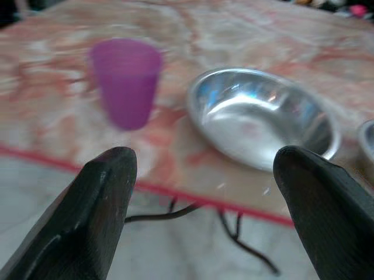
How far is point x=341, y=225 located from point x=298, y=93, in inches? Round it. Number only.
10
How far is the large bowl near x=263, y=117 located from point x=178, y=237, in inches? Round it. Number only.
28
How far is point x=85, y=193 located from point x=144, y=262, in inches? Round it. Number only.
35
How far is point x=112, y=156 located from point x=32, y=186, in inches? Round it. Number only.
40
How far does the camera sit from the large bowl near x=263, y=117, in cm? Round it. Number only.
30
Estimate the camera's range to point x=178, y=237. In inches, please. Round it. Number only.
35
